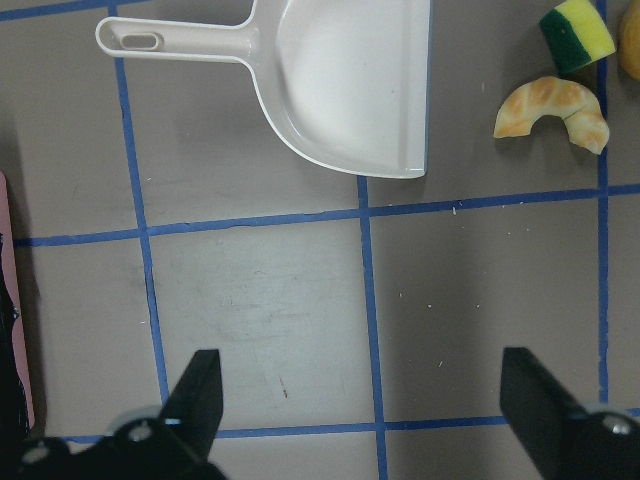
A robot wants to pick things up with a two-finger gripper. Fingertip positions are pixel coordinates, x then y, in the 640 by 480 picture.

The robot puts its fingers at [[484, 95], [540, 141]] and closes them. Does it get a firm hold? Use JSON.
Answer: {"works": true}

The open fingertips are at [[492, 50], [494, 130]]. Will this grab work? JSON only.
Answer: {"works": false, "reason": "finger_hits_object"}

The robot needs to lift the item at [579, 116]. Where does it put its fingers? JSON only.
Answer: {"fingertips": [[528, 67], [529, 147]]}

